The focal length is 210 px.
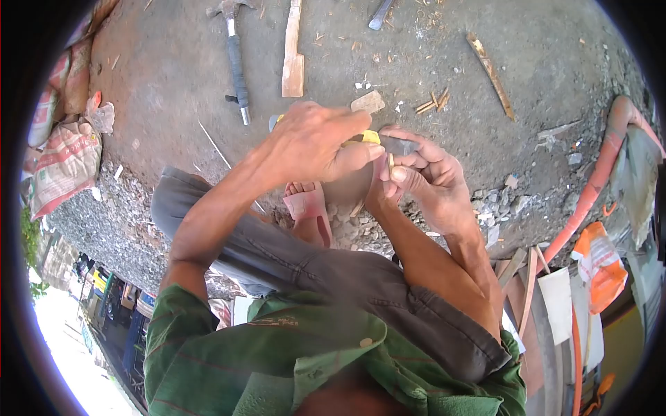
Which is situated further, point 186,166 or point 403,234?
point 186,166

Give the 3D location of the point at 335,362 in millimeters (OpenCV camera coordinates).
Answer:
(-7, 101, 116)

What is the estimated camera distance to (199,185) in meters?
0.307

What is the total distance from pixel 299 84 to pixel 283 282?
351 mm

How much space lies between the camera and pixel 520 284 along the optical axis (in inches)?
31.94

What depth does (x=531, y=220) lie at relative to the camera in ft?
1.943

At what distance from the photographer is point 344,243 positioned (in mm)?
706

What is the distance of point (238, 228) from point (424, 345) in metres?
0.310

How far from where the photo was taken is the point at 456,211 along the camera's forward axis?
203mm

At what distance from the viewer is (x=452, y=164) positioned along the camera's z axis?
0.647 ft

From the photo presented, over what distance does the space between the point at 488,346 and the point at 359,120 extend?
10.45 inches

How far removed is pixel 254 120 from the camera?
1.342 feet

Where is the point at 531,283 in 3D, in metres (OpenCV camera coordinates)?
(0.888, 0.348, 0.694)

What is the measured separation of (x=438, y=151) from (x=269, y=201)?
52.2 cm

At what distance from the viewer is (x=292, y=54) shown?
29.6 cm

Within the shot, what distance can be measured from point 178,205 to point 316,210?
0.345m

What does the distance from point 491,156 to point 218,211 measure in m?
0.584

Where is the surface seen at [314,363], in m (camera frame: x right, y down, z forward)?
(-0.020, 0.094, 0.106)

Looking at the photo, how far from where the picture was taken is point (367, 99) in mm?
371
